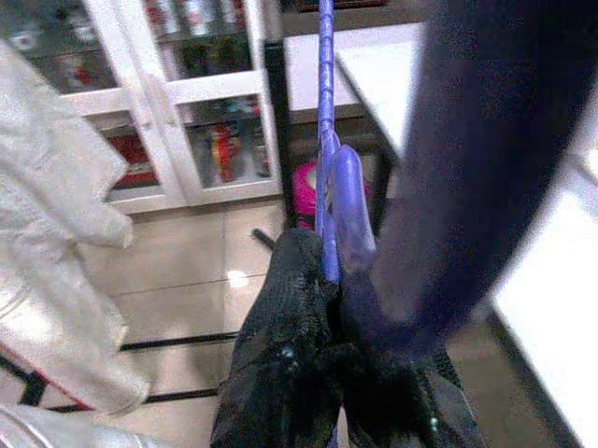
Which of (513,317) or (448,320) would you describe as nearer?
(448,320)

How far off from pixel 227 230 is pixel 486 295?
3.912 ft

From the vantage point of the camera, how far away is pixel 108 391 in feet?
2.374

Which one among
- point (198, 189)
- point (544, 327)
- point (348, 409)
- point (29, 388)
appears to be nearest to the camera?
point (348, 409)

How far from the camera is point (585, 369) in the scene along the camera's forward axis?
0.181 m

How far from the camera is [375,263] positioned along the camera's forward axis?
6.4 centimetres

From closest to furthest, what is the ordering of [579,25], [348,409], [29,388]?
[579,25] → [348,409] → [29,388]

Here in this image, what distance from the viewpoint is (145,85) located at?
0.977 metres

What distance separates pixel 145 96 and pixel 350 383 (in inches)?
42.65

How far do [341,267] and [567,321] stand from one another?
191 millimetres

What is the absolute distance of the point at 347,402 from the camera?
2.54 inches

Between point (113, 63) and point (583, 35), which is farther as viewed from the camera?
point (113, 63)

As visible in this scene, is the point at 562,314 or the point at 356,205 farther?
the point at 562,314

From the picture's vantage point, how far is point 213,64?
988mm

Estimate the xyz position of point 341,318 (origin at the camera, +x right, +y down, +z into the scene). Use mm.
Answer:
(8, 18, 69)

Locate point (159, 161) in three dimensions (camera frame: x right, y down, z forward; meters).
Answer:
(-0.417, -0.177, 1.137)

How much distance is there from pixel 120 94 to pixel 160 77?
5.24 inches

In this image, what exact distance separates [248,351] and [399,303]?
0.025 meters

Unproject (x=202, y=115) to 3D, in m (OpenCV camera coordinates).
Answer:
(-0.273, -0.303, 1.082)

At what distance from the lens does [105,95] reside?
1.004 meters

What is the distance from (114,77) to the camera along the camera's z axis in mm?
1032

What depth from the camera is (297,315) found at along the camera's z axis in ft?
0.204

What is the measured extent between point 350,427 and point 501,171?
0.161ft
